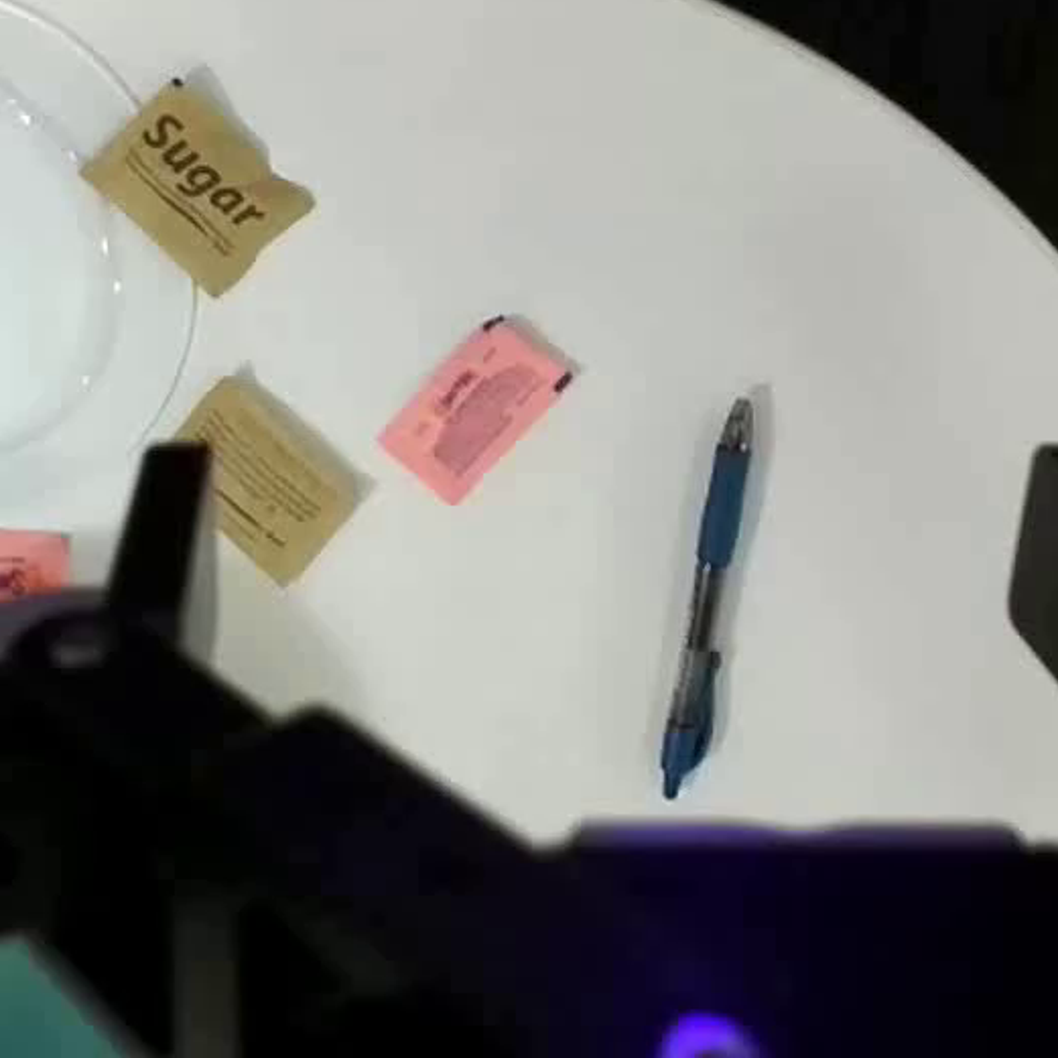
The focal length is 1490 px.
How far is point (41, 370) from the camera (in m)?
0.506
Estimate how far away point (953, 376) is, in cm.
44.9
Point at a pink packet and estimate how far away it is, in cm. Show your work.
Location: (496, 384)
Edge pixels: (412, 472), (536, 343)
Apparent size = sqrt((536 - 412)^2 + (472 - 343)^2) = 179 px
Real size ≈ 6.0 cm
Depth = focal length * real size / apparent size = 1490 * 6.0 / 179 = 49.9 cm
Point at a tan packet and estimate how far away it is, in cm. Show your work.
Location: (181, 171)
Edge pixels: (130, 120), (262, 249)
Apparent size = sqrt((262 - 130)^2 + (249 - 120)^2) = 185 px
Real size ≈ 5.9 cm
Depth = focal length * real size / apparent size = 1490 * 5.9 / 185 = 47.5 cm
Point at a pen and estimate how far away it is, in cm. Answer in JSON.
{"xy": [695, 689], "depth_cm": 48.6}
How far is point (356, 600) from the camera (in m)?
0.510
